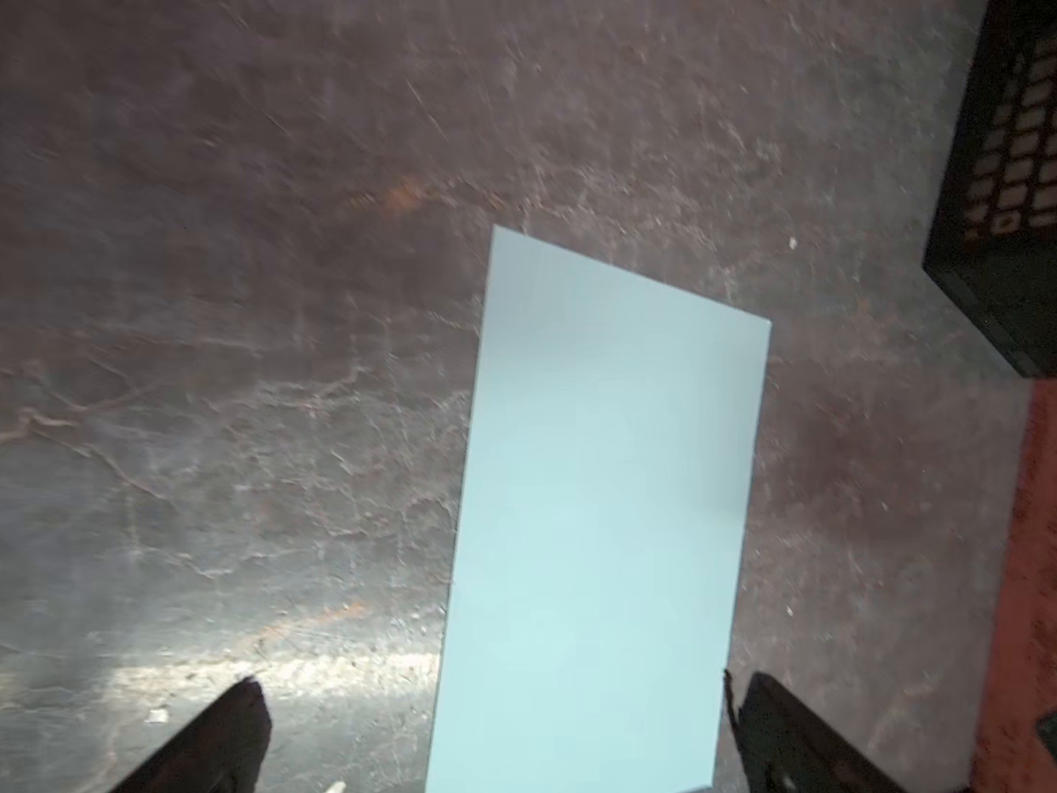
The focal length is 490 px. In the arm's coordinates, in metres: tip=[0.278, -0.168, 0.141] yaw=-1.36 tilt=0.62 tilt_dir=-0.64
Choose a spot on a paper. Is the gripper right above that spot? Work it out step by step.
Paper: pixel (619, 366)
Going straight down, the gripper lands at: (358, 532)
Error right in the image ≈ 0.143 m
Error up in the image ≈ 0.069 m
Image right, in the arm's axes = (cos(yaw), sin(yaw)) = (cos(-1.36), sin(-1.36)) = (0.209, -0.978)
Image up, in the arm's axes = (-sin(yaw), cos(yaw)) = (0.978, 0.209)
Move = error right × image right + error up × image up = 0.143 × (0.209, -0.978) + 0.069 × (0.978, 0.209) = (0.097, -0.125) m
Goal = tip + move = (0.278, -0.168) + (0.097, -0.125) = (0.375, -0.293) m
Length of the move = √(0.097² + (-0.125)²) = 0.158 m
Lined up (within 0.02 m)? 0.158 ≥ 0.02, so no
